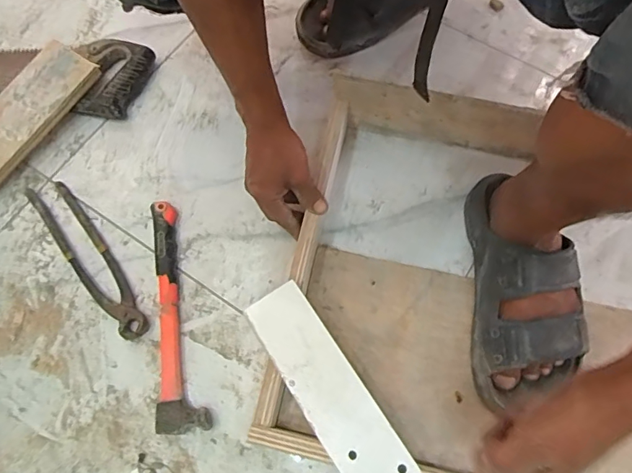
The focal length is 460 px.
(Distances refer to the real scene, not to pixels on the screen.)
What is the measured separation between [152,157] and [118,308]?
20.2cm

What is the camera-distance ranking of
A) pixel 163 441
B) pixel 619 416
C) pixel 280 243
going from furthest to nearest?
1. pixel 280 243
2. pixel 163 441
3. pixel 619 416

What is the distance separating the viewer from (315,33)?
2.151ft

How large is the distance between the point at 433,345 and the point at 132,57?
1.755ft

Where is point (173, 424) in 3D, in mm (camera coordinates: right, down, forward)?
(-144, 191, 471)

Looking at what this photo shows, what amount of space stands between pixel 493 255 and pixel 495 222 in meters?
0.035

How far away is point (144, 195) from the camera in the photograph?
0.584m

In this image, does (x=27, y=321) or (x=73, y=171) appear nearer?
(x=27, y=321)

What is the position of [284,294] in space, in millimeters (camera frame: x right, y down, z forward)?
(-32, 58, 462)

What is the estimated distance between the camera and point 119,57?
641 millimetres

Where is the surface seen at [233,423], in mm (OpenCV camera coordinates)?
(-87, 197, 490)

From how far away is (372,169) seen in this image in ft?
1.948

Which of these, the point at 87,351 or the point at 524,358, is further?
the point at 87,351

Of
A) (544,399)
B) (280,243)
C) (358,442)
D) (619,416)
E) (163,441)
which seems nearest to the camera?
(619,416)

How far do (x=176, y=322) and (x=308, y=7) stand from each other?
0.459 metres

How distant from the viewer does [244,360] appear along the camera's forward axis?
1.685 feet

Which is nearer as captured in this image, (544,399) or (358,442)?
(544,399)

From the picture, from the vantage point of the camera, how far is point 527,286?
17.85 inches

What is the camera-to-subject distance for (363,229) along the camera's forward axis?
0.564m

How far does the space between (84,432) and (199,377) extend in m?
0.129

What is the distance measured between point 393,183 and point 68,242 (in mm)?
403

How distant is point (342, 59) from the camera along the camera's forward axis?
0.644 m

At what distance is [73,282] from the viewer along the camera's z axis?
546mm
